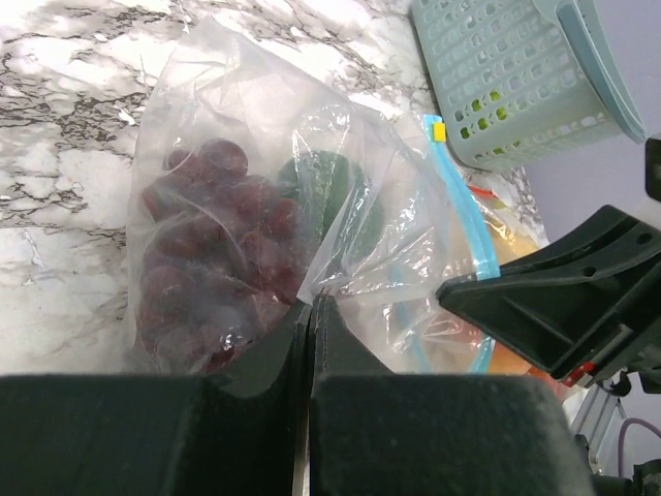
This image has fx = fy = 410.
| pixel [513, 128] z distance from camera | 17.1 inches. |
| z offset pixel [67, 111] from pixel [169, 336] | 1.6 inches. |
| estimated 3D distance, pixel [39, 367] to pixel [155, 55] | 7.2 inches. |
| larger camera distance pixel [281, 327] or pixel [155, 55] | Pixel [155, 55]. |
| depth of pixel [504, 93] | 16.9 inches. |
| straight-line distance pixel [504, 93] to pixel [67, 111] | 15.8 inches. |
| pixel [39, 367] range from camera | 6.5 inches. |
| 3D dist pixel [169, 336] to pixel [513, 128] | 16.3 inches. |
